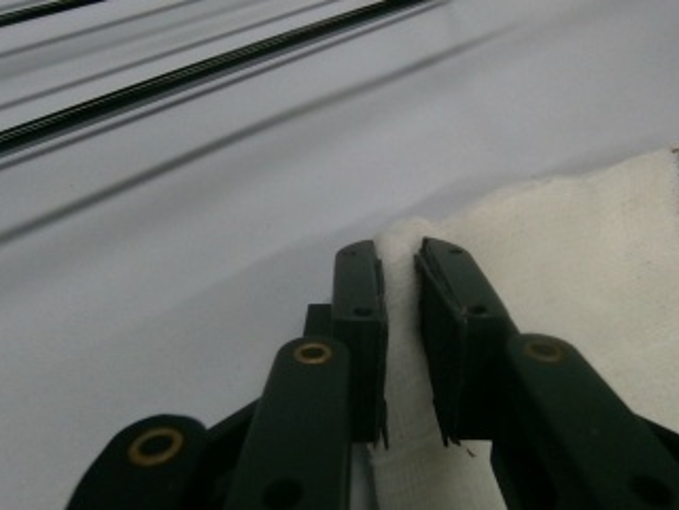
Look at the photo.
The range from the camera to the surface at (556,156) is 148 mm.
Comparing the surface at (187,37) with the surface at (66,166), the object at greater depth is the surface at (187,37).
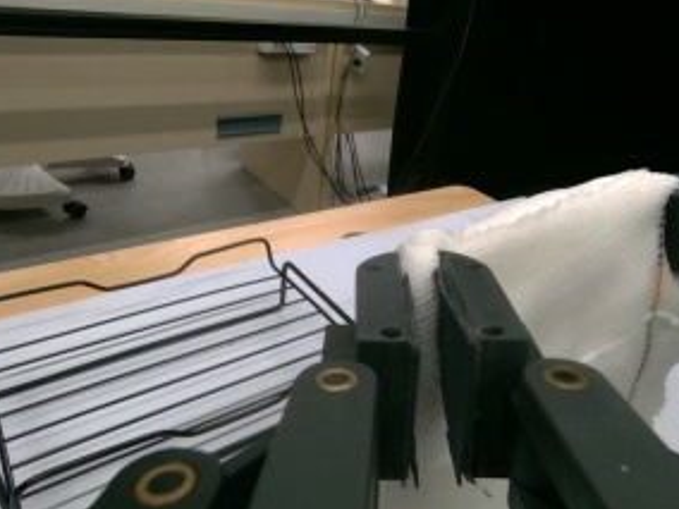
The range from the camera to the surface at (77,416) is 306 mm.
Comparing the surface at (450,173) with the surface at (436,285), the object at greater depth is the surface at (450,173).
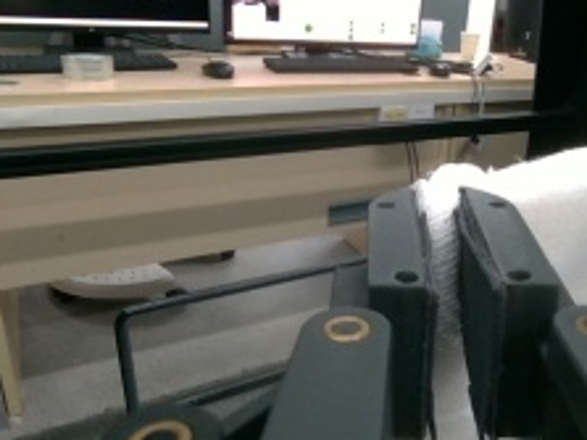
The range from the camera to the surface at (53,396) is 1488 mm.
Comparing the surface at (209,32) with the surface at (230,254), the object at greater depth is the surface at (230,254).
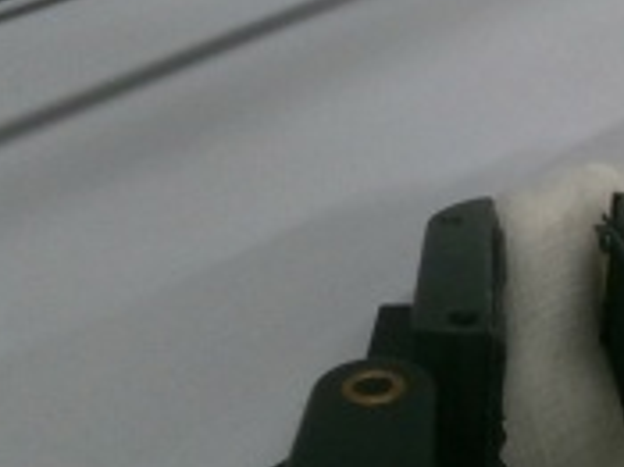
The range from the camera to the surface at (162,290) is 115 mm.
Comparing the surface at (183,33) with the surface at (287,379), the object at greater depth is the surface at (183,33).
